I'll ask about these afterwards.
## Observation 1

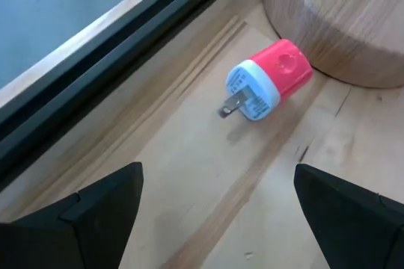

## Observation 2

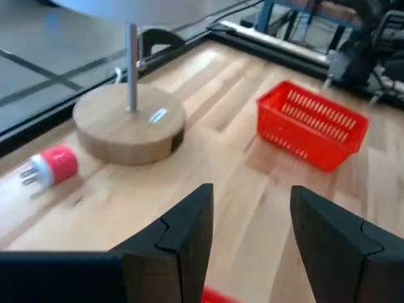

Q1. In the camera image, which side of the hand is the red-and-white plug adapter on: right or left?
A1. Left.

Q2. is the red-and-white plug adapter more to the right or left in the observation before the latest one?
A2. Right.

